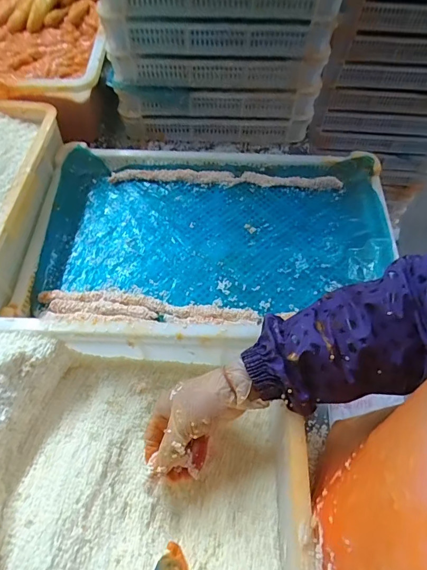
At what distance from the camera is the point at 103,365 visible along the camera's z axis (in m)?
0.533

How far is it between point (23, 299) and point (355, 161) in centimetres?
63.8

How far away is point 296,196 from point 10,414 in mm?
602

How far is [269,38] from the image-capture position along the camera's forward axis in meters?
0.736

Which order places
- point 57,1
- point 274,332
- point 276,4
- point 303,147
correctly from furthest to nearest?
point 57,1, point 303,147, point 276,4, point 274,332

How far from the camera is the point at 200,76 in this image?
786mm

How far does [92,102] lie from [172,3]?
25.5 cm

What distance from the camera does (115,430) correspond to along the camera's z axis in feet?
1.653

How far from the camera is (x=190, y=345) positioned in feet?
1.623

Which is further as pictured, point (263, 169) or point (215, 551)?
point (263, 169)

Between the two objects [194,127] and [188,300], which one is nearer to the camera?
[188,300]

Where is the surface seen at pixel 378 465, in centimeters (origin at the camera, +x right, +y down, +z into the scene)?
(12.4, 13.5, 29.0)

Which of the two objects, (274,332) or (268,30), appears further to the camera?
(268,30)

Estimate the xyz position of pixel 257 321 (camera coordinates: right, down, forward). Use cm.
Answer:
(6.8, 5.7, 60.5)

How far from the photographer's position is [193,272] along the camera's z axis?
26.32 inches

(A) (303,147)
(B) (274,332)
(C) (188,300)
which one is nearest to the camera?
(B) (274,332)

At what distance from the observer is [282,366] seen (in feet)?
1.281

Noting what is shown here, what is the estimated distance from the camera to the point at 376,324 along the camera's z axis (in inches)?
15.11

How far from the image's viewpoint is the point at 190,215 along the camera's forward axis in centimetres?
73.9

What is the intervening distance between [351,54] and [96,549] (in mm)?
1044

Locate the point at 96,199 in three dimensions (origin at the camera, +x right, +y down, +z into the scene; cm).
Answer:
(-23.2, -17.0, 77.3)

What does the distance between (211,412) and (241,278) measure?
0.295 m

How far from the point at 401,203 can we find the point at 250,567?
3.789 feet
